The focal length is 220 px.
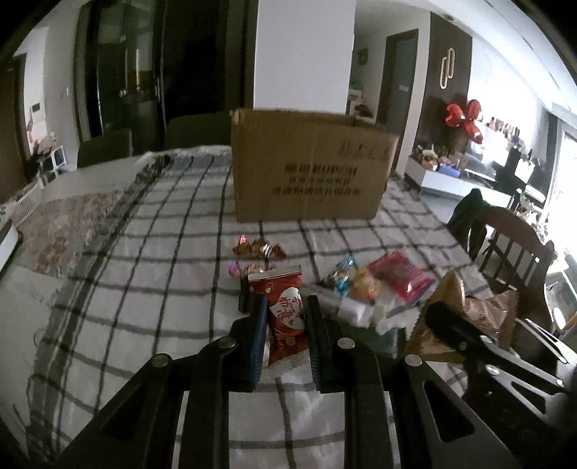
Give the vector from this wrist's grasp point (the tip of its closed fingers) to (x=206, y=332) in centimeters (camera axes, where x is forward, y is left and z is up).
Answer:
(6.3, 7.7, -4.9)

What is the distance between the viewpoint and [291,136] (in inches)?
9.76

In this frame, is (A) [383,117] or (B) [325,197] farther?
(A) [383,117]

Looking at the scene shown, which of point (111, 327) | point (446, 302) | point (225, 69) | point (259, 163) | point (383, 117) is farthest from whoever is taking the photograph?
point (383, 117)

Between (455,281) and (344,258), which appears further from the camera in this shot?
(344,258)

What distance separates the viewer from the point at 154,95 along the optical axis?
3.703ft

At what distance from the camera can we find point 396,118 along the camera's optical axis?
244.8cm

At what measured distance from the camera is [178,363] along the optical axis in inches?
2.80

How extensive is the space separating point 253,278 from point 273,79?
1406mm

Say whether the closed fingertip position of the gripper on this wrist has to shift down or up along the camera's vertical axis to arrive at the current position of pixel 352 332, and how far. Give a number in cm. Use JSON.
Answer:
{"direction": "down", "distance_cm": 4.6}

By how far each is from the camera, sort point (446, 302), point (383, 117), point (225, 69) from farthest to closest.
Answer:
point (383, 117) → point (225, 69) → point (446, 302)

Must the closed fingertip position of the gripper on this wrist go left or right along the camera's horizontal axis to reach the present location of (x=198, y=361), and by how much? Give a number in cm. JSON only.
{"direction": "left", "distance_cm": 3.1}

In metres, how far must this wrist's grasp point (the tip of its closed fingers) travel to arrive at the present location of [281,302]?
0.007

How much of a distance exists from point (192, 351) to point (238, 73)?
5.175 feet

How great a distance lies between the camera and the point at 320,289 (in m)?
0.217

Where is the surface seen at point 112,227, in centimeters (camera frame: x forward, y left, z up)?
(30.9, 31.3, 3.2)

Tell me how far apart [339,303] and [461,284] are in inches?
4.60

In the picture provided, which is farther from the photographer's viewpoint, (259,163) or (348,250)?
(348,250)

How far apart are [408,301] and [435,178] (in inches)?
91.13

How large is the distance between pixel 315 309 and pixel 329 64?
1493 mm

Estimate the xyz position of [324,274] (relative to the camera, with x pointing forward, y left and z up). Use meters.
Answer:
(0.262, -0.046, -0.034)

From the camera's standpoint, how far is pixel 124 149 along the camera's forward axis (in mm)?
639

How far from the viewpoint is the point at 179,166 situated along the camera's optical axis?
0.524 metres

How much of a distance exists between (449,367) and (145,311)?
0.335m

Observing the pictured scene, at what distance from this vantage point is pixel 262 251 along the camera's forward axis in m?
0.267

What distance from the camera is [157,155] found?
601 mm

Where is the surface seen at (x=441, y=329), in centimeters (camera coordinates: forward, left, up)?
(9.7, -8.9, -4.8)
